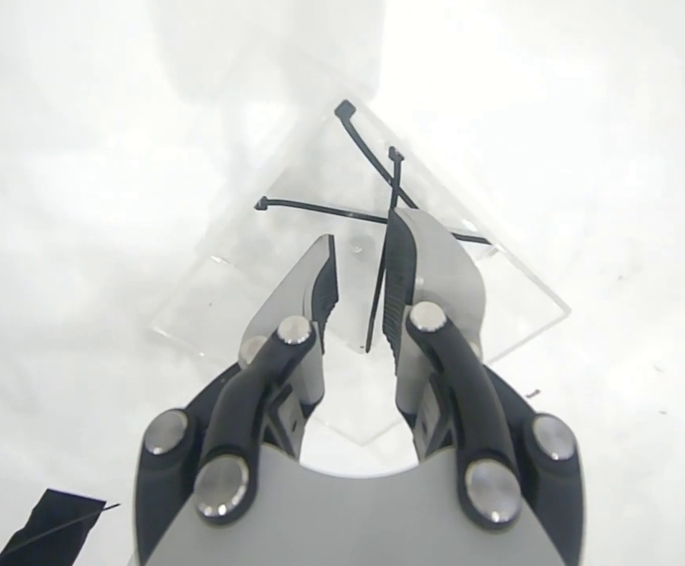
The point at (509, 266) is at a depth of 14.4 cm.
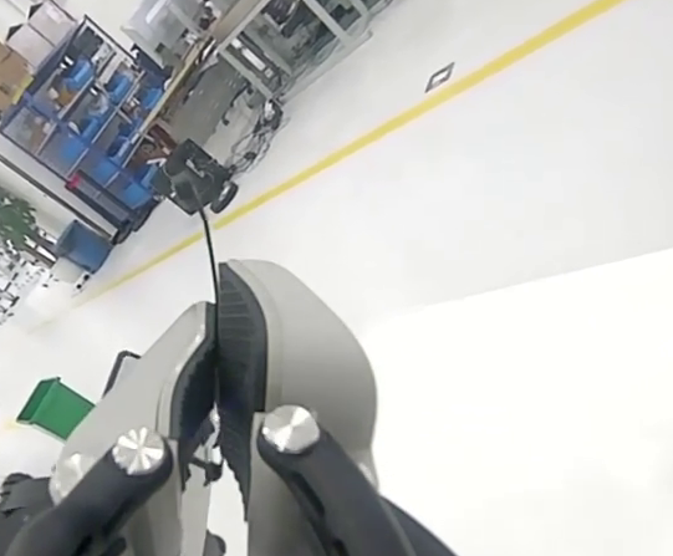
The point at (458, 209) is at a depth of 192.6 cm.
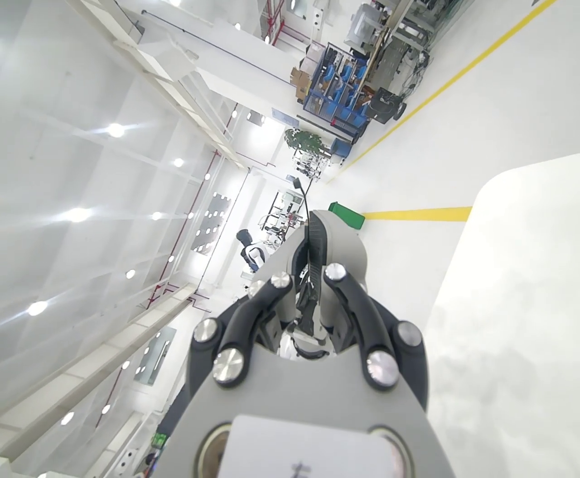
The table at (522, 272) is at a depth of 28.8 cm.
